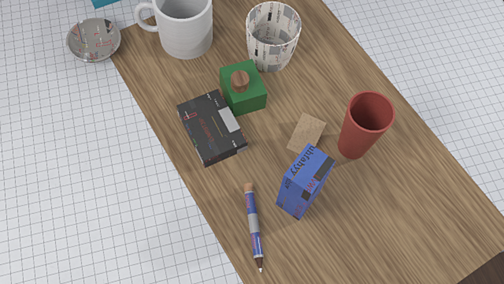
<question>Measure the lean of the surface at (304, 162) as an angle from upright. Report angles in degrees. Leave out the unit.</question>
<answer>90</answer>
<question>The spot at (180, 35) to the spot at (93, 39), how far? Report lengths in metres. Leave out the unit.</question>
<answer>0.17</answer>
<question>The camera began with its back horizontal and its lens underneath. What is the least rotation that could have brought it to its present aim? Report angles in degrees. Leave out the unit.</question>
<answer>25</answer>
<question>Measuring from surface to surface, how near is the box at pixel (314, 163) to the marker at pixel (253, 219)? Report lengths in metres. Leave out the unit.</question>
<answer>0.03</answer>
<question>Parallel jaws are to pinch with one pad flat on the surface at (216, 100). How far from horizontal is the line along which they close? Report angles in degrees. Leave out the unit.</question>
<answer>90</answer>
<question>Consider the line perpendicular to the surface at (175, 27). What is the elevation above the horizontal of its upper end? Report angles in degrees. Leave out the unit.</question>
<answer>0</answer>
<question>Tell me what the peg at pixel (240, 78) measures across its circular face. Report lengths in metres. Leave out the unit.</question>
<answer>0.03</answer>
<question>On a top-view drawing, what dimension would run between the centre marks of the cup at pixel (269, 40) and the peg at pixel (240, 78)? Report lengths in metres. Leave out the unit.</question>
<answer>0.10</answer>
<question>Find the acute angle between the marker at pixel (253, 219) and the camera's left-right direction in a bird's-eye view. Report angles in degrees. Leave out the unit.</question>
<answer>82</answer>
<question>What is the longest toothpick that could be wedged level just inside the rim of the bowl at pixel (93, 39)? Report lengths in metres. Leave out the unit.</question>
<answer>0.08</answer>
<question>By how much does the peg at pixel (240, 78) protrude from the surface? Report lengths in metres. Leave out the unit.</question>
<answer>0.02</answer>
